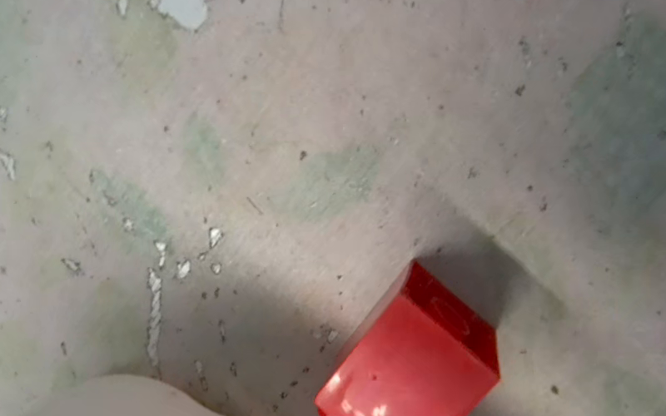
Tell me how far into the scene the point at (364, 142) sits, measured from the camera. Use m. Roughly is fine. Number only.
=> 0.16
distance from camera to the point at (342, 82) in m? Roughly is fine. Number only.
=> 0.16
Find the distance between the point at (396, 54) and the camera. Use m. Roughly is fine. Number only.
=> 0.16
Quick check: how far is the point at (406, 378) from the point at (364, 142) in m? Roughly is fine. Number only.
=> 0.06
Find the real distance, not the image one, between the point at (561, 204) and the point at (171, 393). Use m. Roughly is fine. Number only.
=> 0.13
